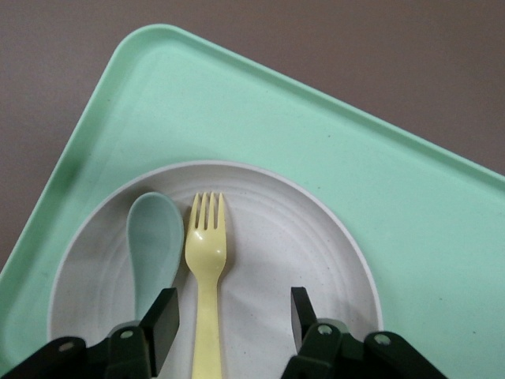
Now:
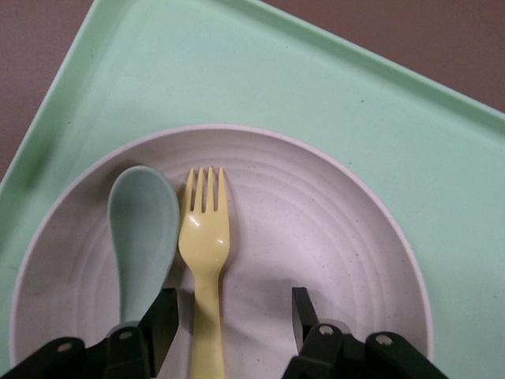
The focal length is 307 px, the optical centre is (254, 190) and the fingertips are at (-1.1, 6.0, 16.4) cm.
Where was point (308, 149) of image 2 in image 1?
[288, 183]
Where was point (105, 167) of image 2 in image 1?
[123, 193]
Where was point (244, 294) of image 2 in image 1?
[237, 297]
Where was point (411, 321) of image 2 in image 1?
[368, 323]
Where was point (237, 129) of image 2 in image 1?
[228, 163]
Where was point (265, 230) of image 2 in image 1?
[253, 245]
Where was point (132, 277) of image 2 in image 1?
[144, 280]
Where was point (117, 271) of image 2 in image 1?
[132, 275]
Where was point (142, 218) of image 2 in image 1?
[154, 233]
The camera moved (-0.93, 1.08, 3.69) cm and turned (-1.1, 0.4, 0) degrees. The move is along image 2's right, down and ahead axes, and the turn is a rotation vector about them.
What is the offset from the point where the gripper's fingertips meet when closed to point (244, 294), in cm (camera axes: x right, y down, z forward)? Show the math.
Match in image 1: (237, 297)
Lens distortion: small
Corrected for the turn = (237, 297) rotated by (1.1, -0.4, 0) degrees = (235, 290)
Disparity in x = 235 - 244 = -9 px, too small to triangulate
Depth by eye ≈ 16.5 cm
Right of the camera = (x - centre x) * depth / focal length = (244 - 254) * 16.5 / 307 = -0.5 cm
Down from the camera = (y - centre y) * depth / focal length = (294 - 190) * 16.5 / 307 = 5.6 cm
From the fingertips = (right, down, depth) - fingertips = (-0.5, 5.6, 16.5) - (-1.1, 6.0, 16.4) = (0.6, -0.4, 0.1) cm
Between the fingers? yes
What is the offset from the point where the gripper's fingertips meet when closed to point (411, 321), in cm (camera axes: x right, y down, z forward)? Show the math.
Match in image 1: (368, 323)
Lens distortion: small
Corrected for the turn = (368, 323) rotated by (1.1, -0.4, 0) degrees = (365, 316)
Disparity in x = 365 - 411 = -46 px
Pixels from centre = 365 - 254 = 111 px
Depth = (focal length * move right - pixels from centre * move ahead) / disparity = (307 * (-0.93) - 111 * 3.69) / (-46) = (-285.51 - 409.59) / (-46) = -695.1 / (-46) = 15.1 cm
Right of the camera = (x - centre x) * depth / focal length = (411 - 254) * 15.1 / 307 = 7.7 cm
Down from the camera = (y - centre y) * depth / focal length = (321 - 190) * 15.1 / 307 = 6.4 cm
From the fingertips = (right, down, depth) - fingertips = (7.7, 6.4, 15.1) - (-1.1, 6.0, 16.4) = (8.8, 0.4, -1.3) cm
Between the fingers? no
